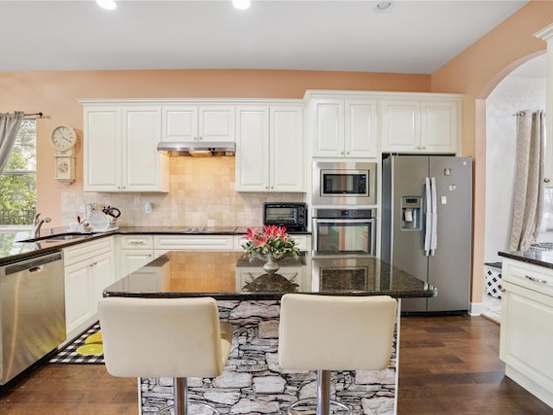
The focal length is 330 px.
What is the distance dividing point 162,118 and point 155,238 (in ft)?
4.74

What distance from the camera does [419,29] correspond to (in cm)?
332

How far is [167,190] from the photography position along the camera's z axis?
4167 mm

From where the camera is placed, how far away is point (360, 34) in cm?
338

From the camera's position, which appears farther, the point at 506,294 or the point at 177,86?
the point at 177,86

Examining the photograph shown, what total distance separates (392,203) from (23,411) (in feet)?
11.5

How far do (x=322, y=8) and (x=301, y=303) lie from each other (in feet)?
8.93

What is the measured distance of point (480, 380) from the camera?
2387 millimetres

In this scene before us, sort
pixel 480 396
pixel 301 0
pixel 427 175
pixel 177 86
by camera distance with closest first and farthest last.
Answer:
pixel 480 396
pixel 301 0
pixel 427 175
pixel 177 86

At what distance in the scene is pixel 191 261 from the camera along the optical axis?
206 centimetres

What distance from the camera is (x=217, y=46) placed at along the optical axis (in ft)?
11.8

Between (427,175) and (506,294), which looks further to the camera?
(427,175)

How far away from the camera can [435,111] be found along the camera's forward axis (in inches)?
152

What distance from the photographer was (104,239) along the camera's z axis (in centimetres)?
340

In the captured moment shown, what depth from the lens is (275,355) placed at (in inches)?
69.2

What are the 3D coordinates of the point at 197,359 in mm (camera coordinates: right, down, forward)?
(-311, 596, 1270)

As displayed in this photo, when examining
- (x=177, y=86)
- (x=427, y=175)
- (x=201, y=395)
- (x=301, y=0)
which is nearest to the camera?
(x=201, y=395)

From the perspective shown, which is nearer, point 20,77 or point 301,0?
point 301,0

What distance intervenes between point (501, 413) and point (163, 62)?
4.56 meters

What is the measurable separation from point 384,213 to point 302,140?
1277 mm

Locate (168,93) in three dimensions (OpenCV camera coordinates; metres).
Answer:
(-1.42, -1.49, 4.22)

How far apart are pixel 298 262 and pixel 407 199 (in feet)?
6.72

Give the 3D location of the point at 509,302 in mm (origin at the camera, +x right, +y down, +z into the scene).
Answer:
(1637, 670, 2352)
